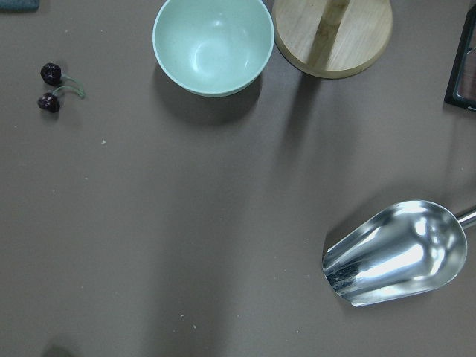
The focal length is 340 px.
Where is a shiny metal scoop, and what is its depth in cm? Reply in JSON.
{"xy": [407, 252], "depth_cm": 38.2}
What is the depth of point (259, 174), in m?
0.42
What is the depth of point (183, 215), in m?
0.41
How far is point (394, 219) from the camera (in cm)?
38.3
